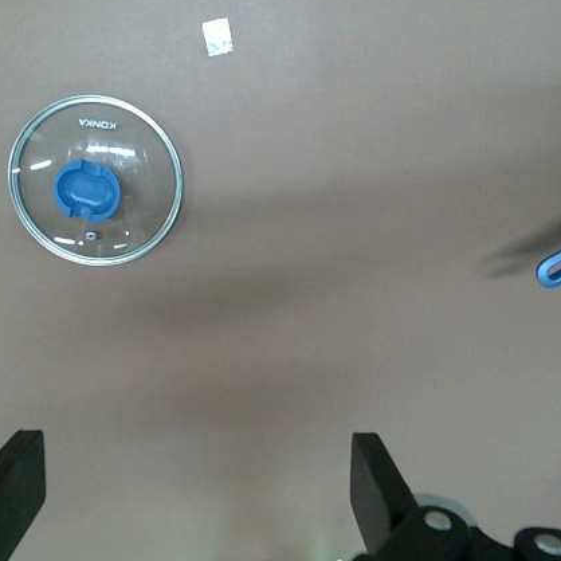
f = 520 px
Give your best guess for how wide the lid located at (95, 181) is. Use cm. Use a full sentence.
For the lid located at (95, 181), the width is 17.1 centimeters.
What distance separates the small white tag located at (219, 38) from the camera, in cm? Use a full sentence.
The camera is separated from the small white tag located at (219, 38) by 49.7 centimeters.
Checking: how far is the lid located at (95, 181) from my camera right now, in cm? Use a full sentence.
Looking through the camera, the lid located at (95, 181) is about 48.8 centimeters away.
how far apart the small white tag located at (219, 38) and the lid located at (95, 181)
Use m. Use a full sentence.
Taking depth into account, the small white tag located at (219, 38) and the lid located at (95, 181) are 0.181 meters apart.
